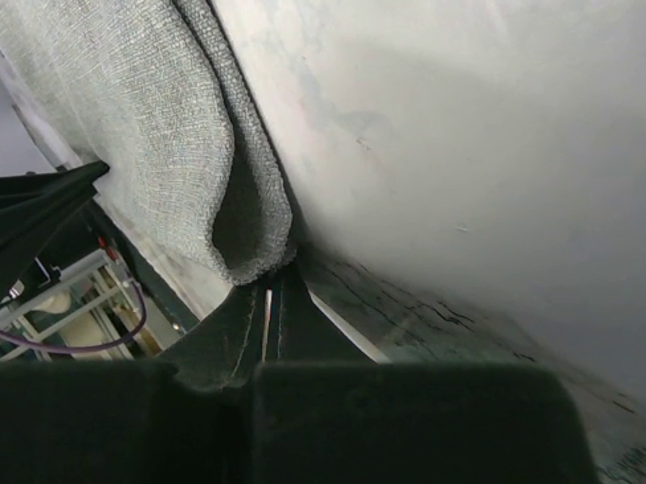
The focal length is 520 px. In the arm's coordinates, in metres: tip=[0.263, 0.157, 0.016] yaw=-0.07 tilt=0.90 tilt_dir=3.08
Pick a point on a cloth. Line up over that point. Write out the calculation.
Cloth: at (90, 0)
Going straight down, the gripper lands at: (285, 262)
Error right in the picture: about -0.075 m
Error up in the picture: about 0.053 m
Picture right, in the arm's axes = (cos(yaw), sin(yaw)) = (cos(-0.07), sin(-0.07)) = (0.998, -0.070)
Picture up, in the arm's axes = (-sin(yaw), cos(yaw)) = (0.070, 0.998)
Move = error right * picture right + error up * picture up = -0.075 * (0.998, -0.070) + 0.053 * (0.070, 0.998) = (-0.071, 0.058) m
New position = tip + move = (0.263, 0.157) + (-0.071, 0.058) = (0.192, 0.215) m
Distance to move = sqrt((-0.071)^2 + 0.058^2) = 0.092 m
Lined up before moving (within 0.02 m)? 0.092 >= 0.02, so no
